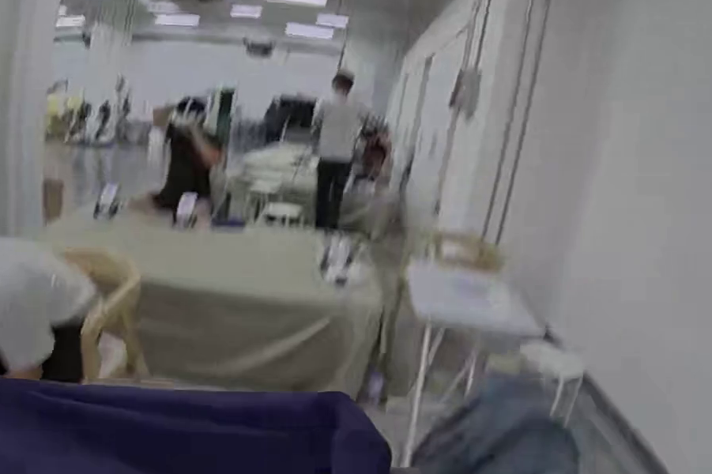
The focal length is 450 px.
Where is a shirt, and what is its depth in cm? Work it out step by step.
Position in the image: (339, 114)
Edges: (324, 160), (347, 97)
Span in pixels = √((347 − 324)² + (160 − 97)²) = 67 px
Real span ≈ 72.3 cm
Depth = focal length × real span / span in pixels = 450 × 72.3 / 67 = 485.6 cm
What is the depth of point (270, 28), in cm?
621.1
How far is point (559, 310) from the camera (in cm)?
289.4
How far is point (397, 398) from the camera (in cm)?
224.5
